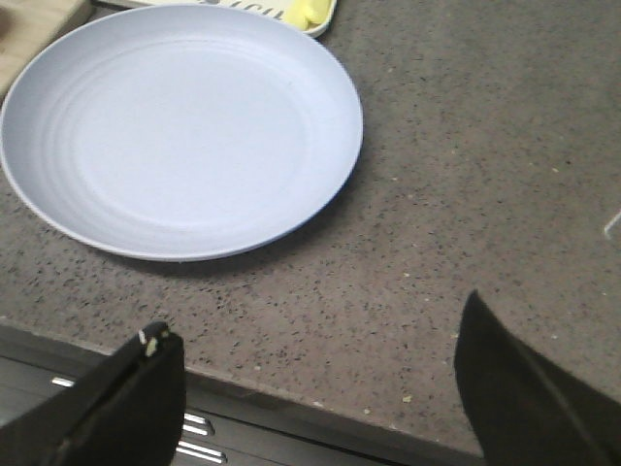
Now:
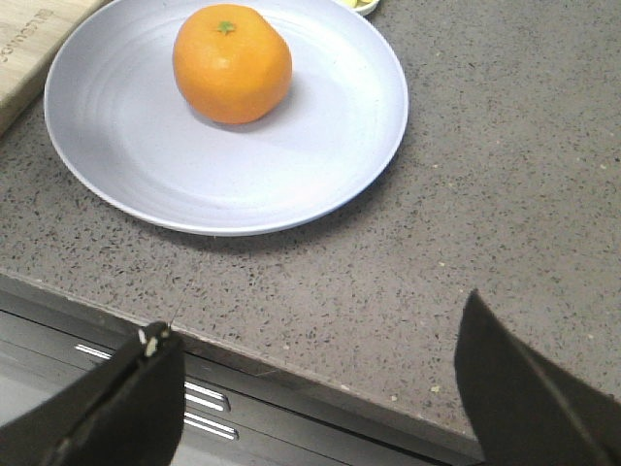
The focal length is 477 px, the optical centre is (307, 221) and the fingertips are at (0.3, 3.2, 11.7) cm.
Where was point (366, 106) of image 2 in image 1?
[323, 124]
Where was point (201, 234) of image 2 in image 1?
[165, 261]
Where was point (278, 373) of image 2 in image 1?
[252, 394]
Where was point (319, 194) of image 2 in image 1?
[282, 213]
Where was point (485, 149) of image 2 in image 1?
[442, 160]
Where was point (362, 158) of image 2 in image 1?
[322, 175]
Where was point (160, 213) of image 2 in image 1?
[122, 242]
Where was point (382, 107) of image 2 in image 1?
[339, 125]
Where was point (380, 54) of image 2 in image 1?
[333, 74]
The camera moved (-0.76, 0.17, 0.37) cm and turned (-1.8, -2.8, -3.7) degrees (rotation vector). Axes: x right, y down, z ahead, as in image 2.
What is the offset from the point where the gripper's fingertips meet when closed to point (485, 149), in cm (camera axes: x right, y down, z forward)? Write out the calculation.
Same point in image 1: (442, 160)
Lens distortion: small
With the camera's turn undone = (442, 160) rotated by (1.8, 2.8, 3.7) degrees = (472, 153)
Parallax in x = 472 − 485 = -13 px
Pixels from centre = 472 − 307 = 165 px
Depth = (focal length × move right − pixels from centre × move ahead) / parallax = (477 × (-0.76) − 165 × 0.37) / (-13) = (-362.52 − 61.05) / (-13) = -423.57 / (-13) = 32.6 cm
Right of the camera = (x − centre x) × depth / focal length = (485 − 307) × 32.6 / 477 = 12.2 cm
Down from the camera = (y − centre y) × depth / focal length = (149 − 221) × 32.6 / 477 = -4.9 cm
From the fingertips = (right, down, depth) − fingertips = (12.2, -4.9, 32.6) − (0.3, 3.2, 11.7) = (11.9, -8.1, 20.9) cm
Would closing now pinch that exact spot? no
